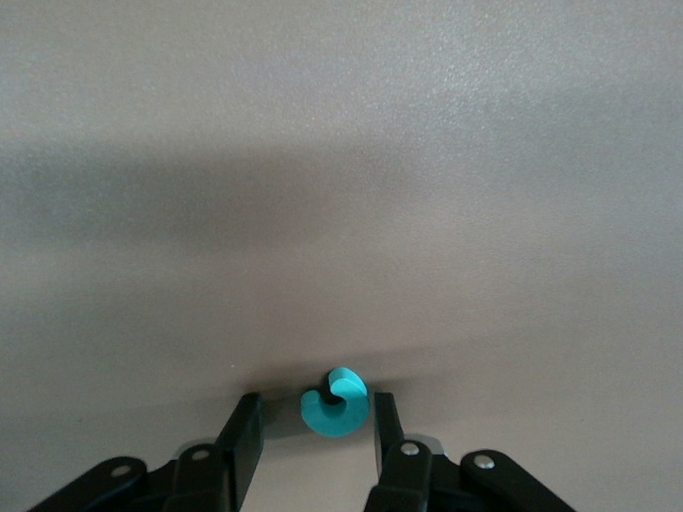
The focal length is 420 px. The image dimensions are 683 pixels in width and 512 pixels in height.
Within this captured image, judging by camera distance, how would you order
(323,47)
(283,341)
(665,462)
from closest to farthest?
(323,47), (283,341), (665,462)

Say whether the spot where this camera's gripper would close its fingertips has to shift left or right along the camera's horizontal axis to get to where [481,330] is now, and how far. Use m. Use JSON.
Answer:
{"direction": "right", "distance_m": 0.062}

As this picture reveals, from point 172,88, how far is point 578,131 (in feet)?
0.431

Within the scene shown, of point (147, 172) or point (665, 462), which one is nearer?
point (147, 172)

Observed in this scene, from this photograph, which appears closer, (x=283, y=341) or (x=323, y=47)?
(x=323, y=47)

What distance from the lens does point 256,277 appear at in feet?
0.463

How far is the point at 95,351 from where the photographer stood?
143 millimetres

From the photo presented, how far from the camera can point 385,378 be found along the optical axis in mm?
158

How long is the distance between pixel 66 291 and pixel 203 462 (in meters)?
0.074

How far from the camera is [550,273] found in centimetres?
15.2

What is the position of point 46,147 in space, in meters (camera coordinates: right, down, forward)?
(-0.089, -0.034, 0.123)

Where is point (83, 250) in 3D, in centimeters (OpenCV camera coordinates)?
(-8.4, -0.3, 13.3)

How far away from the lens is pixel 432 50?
126 millimetres

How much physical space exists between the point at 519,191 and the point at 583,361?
0.253 ft

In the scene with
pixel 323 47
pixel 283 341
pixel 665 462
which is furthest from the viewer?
pixel 665 462

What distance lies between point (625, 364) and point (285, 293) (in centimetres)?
14.1

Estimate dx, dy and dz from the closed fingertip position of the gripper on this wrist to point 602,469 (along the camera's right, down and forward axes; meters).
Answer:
(0.125, 0.031, 0.019)

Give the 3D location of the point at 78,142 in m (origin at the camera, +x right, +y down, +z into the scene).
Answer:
(-0.080, -0.036, 0.123)

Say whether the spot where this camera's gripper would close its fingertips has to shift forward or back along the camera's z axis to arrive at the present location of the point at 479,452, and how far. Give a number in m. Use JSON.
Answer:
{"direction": "back", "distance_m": 0.053}

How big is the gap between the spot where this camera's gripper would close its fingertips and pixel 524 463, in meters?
0.093

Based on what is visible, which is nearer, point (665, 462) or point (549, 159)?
point (549, 159)

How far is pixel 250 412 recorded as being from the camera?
14.3 cm

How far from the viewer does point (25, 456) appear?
151mm

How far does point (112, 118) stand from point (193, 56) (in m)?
0.031

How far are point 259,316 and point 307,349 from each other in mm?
22

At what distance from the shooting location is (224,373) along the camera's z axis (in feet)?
0.493

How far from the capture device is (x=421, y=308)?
151 millimetres
